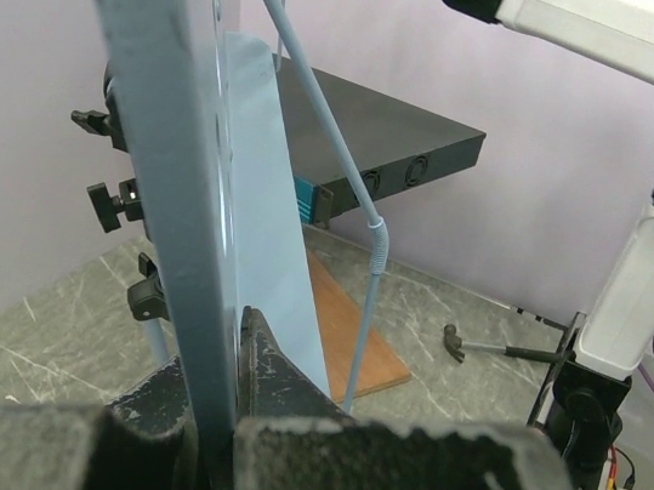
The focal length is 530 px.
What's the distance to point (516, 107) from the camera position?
approx. 80.9 centimeters
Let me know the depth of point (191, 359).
approx. 7.2 centimeters
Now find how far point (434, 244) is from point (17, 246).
approx. 69.9 centimeters
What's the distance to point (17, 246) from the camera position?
approx. 73.8 centimeters
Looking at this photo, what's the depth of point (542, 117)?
approx. 79.6 centimeters
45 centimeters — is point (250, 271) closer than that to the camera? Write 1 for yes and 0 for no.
1
